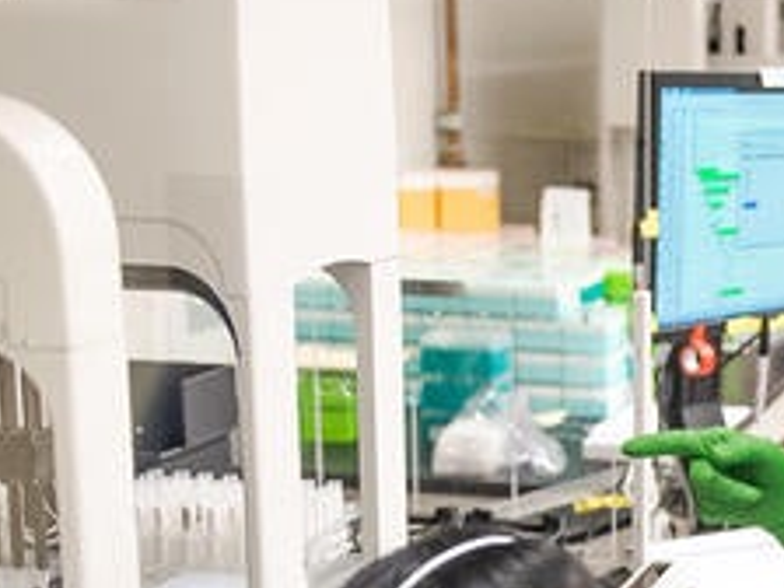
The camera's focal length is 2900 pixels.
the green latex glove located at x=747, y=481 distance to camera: 2.592 m
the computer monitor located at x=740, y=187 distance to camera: 3.216 m
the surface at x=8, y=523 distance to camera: 2.187 m
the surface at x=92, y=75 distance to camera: 2.096 m
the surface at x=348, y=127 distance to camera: 2.204 m
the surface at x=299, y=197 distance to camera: 2.142 m
